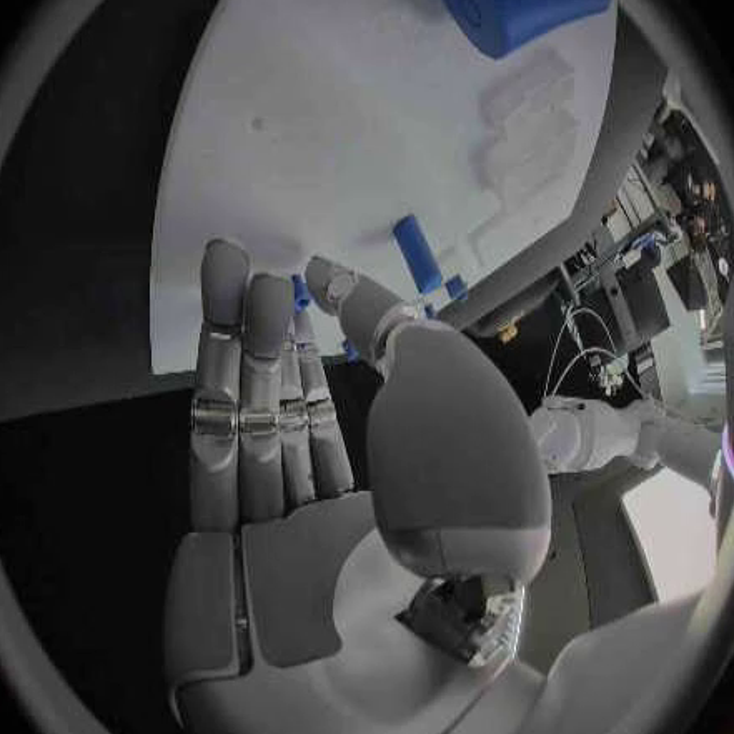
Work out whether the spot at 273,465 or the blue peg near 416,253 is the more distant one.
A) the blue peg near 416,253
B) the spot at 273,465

A) the blue peg near 416,253

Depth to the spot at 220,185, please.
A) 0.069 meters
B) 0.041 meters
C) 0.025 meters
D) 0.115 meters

A) 0.069 meters

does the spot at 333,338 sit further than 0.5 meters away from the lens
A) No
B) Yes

A) No

